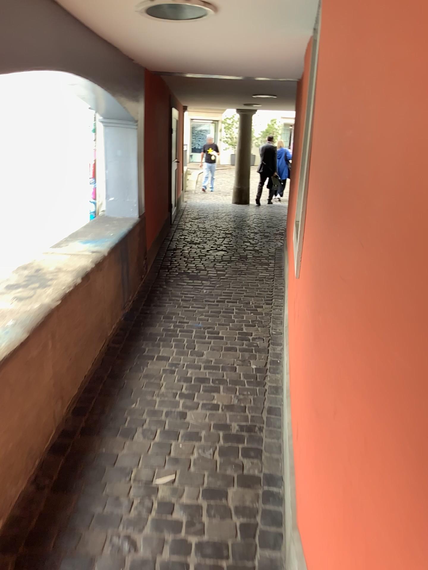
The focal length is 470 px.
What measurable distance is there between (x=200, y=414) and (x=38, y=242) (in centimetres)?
306

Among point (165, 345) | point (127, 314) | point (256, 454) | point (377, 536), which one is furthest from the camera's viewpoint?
point (127, 314)

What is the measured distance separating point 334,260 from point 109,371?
6.65 feet

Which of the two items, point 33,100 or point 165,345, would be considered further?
point 33,100

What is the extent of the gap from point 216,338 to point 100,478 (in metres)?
1.59

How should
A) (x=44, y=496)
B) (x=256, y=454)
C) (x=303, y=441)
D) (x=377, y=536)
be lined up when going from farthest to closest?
(x=256, y=454)
(x=44, y=496)
(x=303, y=441)
(x=377, y=536)

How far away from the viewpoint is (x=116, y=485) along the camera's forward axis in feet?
6.22

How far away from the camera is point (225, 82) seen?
4820mm

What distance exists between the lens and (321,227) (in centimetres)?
135

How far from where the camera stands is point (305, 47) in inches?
124

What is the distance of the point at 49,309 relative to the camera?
2.14 meters

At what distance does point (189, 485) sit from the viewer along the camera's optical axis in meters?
1.91

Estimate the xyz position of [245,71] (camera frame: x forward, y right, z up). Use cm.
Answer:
(431, 29, 189)

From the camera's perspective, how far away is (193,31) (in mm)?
2656

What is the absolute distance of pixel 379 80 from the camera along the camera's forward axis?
0.83 m

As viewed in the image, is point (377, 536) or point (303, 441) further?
point (303, 441)

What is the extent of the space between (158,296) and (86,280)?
162cm

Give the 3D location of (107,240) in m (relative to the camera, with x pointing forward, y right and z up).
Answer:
(3.45, -0.77, 0.28)

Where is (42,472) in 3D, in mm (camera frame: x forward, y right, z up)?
(1973, -710, -804)

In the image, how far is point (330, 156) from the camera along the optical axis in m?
1.25

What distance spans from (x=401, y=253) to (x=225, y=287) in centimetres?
383

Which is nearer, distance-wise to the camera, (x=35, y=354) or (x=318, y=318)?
(x=318, y=318)

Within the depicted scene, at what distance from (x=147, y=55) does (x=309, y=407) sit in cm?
297
